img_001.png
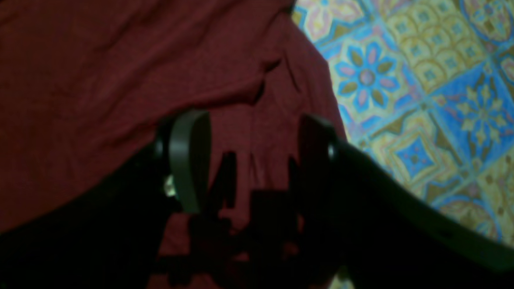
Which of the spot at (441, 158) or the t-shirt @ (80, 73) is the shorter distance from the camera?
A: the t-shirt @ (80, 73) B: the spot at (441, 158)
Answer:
A: the t-shirt @ (80, 73)
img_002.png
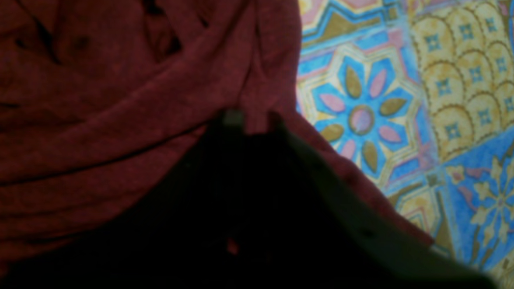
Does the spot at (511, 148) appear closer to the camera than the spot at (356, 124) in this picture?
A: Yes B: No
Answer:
B: No
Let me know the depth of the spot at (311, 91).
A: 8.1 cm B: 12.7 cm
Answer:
B: 12.7 cm
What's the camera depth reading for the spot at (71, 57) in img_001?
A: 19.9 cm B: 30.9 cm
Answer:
A: 19.9 cm
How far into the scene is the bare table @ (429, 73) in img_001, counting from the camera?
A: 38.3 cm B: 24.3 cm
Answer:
B: 24.3 cm
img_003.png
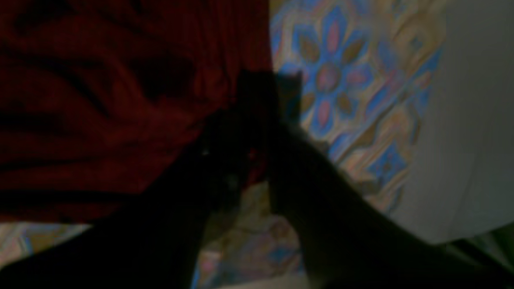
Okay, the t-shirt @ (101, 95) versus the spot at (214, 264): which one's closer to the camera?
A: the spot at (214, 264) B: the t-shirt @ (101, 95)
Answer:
B: the t-shirt @ (101, 95)
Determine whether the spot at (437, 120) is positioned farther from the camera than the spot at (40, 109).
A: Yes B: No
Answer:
A: Yes
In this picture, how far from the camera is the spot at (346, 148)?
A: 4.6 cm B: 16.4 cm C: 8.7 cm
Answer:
B: 16.4 cm
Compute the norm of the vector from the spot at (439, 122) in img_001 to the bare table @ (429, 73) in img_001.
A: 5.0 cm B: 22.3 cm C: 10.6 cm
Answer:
A: 5.0 cm
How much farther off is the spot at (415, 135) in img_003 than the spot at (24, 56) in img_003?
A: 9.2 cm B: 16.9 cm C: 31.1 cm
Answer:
A: 9.2 cm
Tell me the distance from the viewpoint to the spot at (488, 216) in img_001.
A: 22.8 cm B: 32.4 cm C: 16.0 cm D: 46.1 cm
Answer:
A: 22.8 cm
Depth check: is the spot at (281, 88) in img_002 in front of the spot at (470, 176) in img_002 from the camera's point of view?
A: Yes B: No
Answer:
A: Yes
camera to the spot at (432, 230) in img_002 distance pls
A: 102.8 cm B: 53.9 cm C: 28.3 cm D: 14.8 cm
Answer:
D: 14.8 cm
